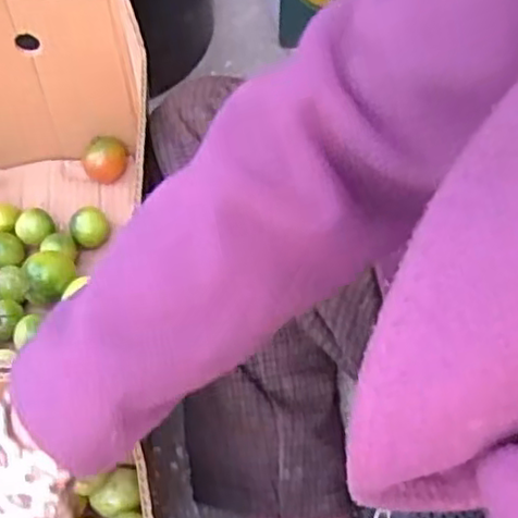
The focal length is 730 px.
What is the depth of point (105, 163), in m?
0.717
